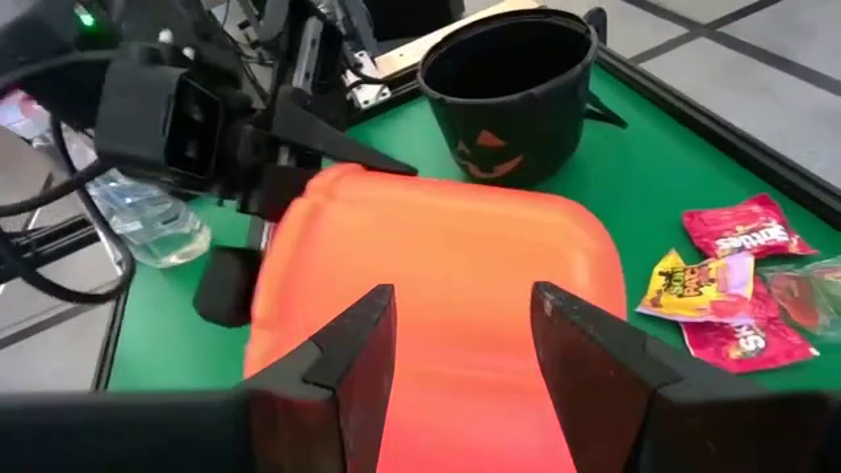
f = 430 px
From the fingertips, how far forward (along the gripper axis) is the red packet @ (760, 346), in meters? 0.166 m
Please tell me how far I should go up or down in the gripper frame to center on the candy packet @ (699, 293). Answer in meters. down by 0.102 m
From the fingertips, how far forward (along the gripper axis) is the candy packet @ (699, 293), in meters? 0.197 m
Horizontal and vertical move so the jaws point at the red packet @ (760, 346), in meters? right by 0.239 m and down by 0.129 m
